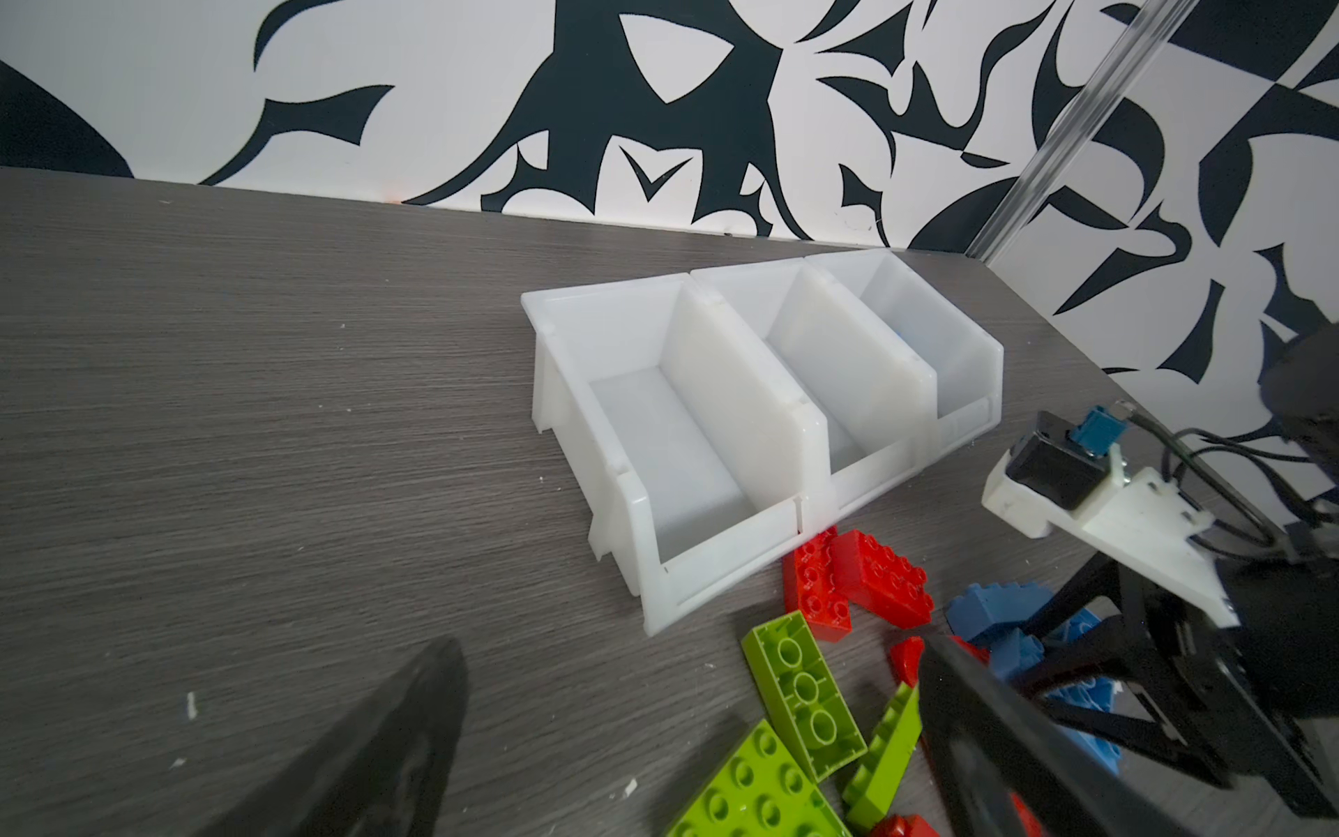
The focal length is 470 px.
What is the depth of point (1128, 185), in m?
0.621
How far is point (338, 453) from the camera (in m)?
0.266
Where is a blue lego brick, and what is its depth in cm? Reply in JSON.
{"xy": [992, 608], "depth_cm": 28.2}
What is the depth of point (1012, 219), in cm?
73.4
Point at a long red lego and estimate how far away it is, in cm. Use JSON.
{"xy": [806, 568], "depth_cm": 27.5}
